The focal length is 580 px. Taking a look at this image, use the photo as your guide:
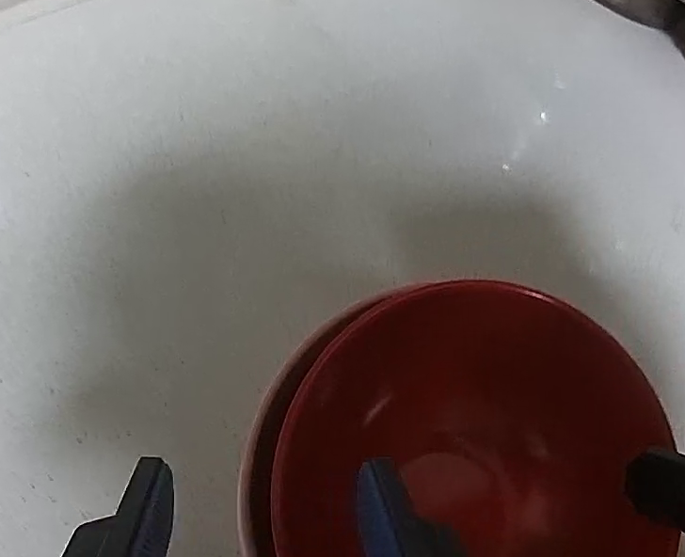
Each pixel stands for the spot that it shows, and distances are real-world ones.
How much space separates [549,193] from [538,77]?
10.8 cm

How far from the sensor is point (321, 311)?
0.235m

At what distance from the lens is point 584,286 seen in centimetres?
27.4

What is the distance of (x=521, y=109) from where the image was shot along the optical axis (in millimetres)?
336

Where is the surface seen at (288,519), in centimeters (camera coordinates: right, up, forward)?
(-1.2, -5.7, 12.9)

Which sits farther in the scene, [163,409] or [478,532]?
[163,409]

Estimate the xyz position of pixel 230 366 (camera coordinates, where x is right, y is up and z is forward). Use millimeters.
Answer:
(-42, -33, 215)

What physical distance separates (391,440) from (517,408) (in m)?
0.043

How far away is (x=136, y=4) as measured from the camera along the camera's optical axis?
32.1cm

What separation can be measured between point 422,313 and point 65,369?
0.135 meters

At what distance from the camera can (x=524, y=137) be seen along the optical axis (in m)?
0.322

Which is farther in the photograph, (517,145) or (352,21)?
(352,21)

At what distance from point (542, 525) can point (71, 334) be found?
18.6 cm

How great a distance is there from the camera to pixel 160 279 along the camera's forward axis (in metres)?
0.228

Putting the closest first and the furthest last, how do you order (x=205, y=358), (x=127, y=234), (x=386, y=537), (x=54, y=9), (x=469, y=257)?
(x=386, y=537) < (x=205, y=358) < (x=127, y=234) < (x=469, y=257) < (x=54, y=9)

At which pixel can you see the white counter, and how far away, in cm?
(103, 214), 23.8 cm

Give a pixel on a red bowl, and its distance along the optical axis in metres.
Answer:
[470,469], 0.180 metres

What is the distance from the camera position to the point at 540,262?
10.83 inches

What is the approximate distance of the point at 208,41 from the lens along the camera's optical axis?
1.020 ft
